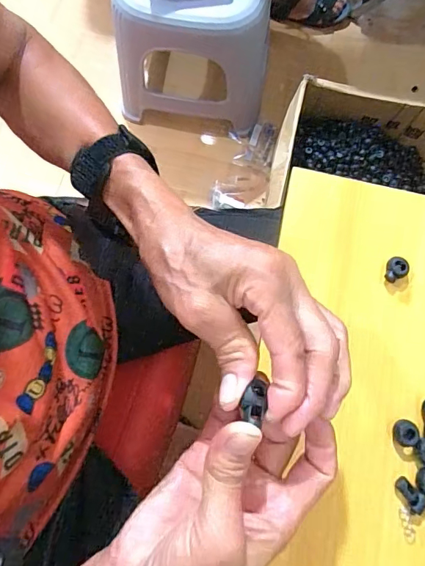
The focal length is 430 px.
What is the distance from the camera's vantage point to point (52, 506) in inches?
14.26

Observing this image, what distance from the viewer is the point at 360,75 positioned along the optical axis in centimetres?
90.1

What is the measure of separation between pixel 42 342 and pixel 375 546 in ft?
0.847

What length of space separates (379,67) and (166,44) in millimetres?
550

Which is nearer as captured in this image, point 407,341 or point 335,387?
point 335,387

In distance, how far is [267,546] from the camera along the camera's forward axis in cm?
23.6

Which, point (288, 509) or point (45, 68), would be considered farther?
point (45, 68)

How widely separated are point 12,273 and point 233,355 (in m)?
0.153

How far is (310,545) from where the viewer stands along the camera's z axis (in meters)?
0.318

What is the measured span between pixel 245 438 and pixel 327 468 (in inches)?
2.39

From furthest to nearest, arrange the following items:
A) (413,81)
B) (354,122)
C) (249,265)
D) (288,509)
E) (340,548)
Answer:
(413,81) → (354,122) → (340,548) → (288,509) → (249,265)

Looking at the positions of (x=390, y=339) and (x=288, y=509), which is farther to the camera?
(x=390, y=339)

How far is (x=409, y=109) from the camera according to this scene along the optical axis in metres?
0.667

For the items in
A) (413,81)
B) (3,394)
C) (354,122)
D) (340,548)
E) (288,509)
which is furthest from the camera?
(413,81)

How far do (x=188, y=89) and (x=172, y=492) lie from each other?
0.781 meters

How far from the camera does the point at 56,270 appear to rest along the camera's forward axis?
335 millimetres

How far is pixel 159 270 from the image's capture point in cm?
23.6

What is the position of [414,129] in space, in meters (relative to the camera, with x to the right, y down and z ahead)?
(0.372, -0.285, 0.709)

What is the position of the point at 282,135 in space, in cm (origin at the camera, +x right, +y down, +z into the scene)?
(11.7, -24.7, 65.3)

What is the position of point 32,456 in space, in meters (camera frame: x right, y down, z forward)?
(-0.115, 0.106, 0.318)

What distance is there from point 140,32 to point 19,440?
1.918 ft

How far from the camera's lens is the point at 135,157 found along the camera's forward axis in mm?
269

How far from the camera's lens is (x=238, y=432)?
0.219 meters
